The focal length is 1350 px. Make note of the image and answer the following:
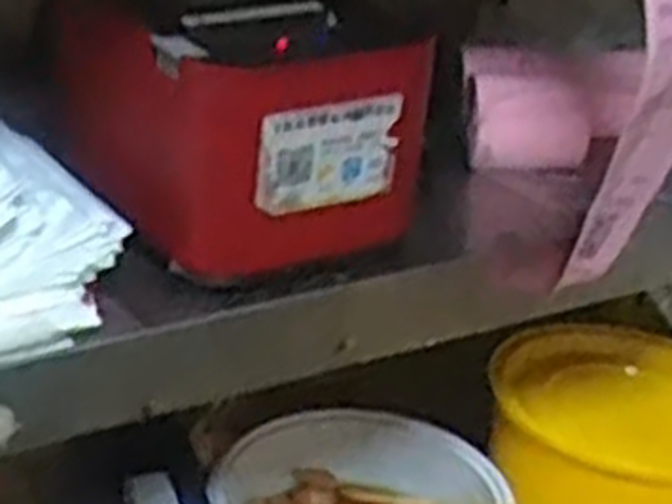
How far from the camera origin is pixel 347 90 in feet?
1.822

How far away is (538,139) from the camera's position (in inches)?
27.21

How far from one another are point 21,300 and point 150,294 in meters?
0.066

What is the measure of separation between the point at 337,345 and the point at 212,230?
8.2 cm

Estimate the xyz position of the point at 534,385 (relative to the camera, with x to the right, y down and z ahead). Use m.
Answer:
(0.120, 0.081, 0.832)

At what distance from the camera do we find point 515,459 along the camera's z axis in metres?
0.804

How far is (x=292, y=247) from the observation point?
0.565 m

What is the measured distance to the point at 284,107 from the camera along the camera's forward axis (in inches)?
21.28

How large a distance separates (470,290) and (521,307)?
1.20 inches

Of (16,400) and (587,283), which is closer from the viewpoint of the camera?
(16,400)

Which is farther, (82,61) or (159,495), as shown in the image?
(159,495)

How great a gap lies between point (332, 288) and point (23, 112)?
240mm

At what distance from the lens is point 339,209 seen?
575 millimetres

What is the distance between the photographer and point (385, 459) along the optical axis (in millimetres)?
835

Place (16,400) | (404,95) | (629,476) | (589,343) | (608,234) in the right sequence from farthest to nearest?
(589,343) > (629,476) > (608,234) > (404,95) > (16,400)

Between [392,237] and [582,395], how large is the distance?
0.288 meters

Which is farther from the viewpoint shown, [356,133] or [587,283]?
[587,283]

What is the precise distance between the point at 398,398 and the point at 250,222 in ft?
1.255

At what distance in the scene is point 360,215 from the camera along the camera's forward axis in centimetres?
58.2

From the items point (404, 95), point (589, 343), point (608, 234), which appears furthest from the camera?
point (589, 343)

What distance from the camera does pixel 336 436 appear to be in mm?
851

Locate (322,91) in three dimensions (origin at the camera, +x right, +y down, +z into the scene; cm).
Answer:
(-0.5, -6.5, 54.8)

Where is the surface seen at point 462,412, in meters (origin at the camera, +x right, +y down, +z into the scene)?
(0.083, 0.105, 0.900)
